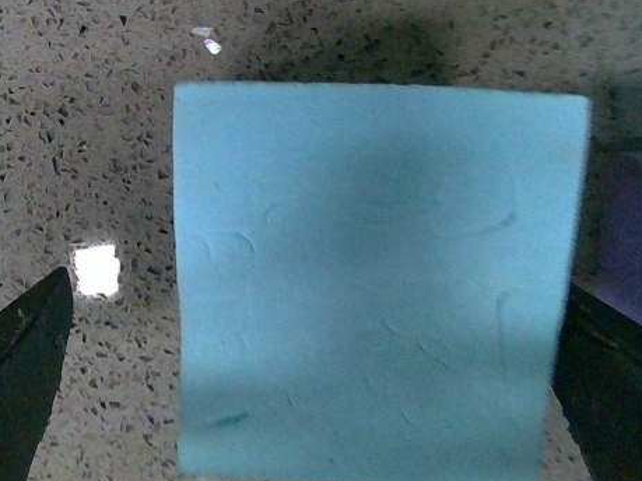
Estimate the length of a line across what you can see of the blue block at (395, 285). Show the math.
Real size ≈ 5.2 cm
Opposite edges: (178, 282), (568, 289)
Apparent size = √((568 - 178)² + (289 - 282)²) = 390 px
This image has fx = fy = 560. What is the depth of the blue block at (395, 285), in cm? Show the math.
Depth = focal length × real size / apparent size = 560 × 5.2 / 390 = 7.5 cm
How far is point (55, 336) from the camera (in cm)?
9.1
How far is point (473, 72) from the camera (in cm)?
12.4
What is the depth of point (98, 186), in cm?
13.4
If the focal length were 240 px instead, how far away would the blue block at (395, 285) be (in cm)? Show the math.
Depth = focal length × real size / apparent size = 240 × 5.2 / 390 = 3.2 cm
